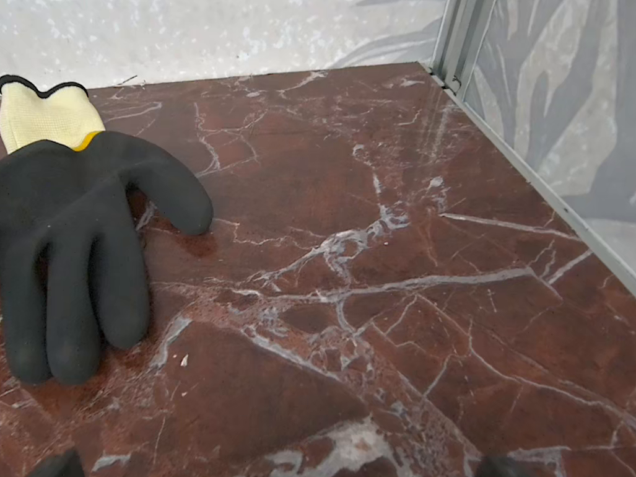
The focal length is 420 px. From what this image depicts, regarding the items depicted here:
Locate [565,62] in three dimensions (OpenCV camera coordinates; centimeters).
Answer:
(20.1, -13.6, 36.9)

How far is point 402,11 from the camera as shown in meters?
0.438

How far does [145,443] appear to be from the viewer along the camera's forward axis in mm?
172

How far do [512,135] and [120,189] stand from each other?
1.225ft

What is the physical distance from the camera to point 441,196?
0.986 ft

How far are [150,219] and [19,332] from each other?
102 mm

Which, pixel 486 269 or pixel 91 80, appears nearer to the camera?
pixel 486 269

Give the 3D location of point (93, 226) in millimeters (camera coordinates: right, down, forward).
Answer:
(-122, -6, 214)

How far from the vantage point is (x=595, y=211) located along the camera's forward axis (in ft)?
1.180

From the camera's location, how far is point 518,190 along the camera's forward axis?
1.022ft

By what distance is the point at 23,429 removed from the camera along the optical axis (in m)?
0.169

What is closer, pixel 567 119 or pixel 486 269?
pixel 486 269

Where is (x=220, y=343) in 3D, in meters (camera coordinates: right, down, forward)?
(-0.050, 0.049, 0.207)

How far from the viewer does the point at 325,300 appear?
0.761ft

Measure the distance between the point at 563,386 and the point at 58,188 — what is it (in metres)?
0.285

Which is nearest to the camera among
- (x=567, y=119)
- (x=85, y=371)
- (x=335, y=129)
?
(x=85, y=371)

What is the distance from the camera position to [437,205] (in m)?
0.293

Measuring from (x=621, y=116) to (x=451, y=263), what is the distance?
0.611 ft

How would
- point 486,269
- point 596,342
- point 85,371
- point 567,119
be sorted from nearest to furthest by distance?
point 85,371 → point 596,342 → point 486,269 → point 567,119

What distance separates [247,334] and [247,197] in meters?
0.102

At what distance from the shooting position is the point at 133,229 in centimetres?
22.8

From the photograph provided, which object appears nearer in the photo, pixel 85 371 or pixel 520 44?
pixel 85 371

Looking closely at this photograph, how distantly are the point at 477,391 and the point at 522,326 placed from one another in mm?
49
